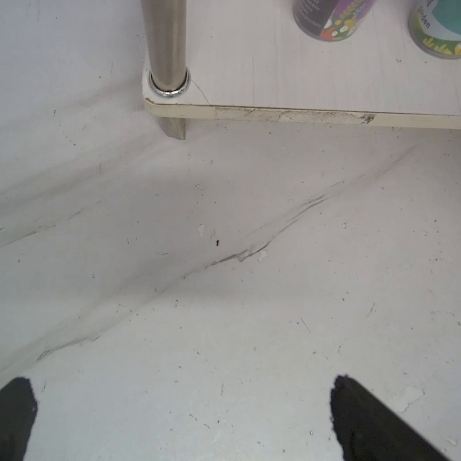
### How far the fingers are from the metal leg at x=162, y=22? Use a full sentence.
Measured from the fingertips, the metal leg at x=162, y=22 is 0.171 m away.

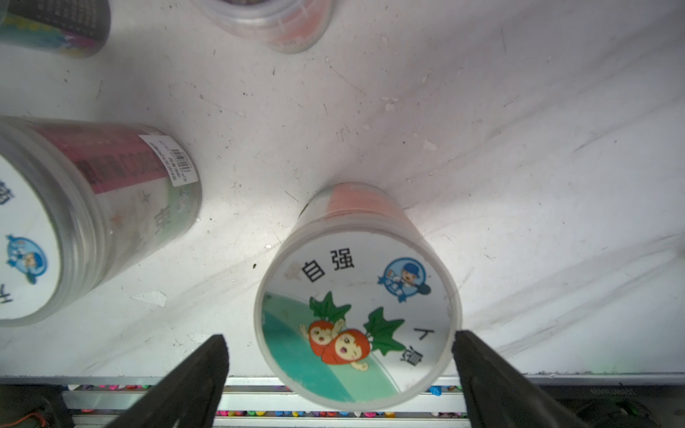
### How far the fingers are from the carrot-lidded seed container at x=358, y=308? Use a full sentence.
Measured from the fingertips, the carrot-lidded seed container at x=358, y=308 is 0.017 m away.

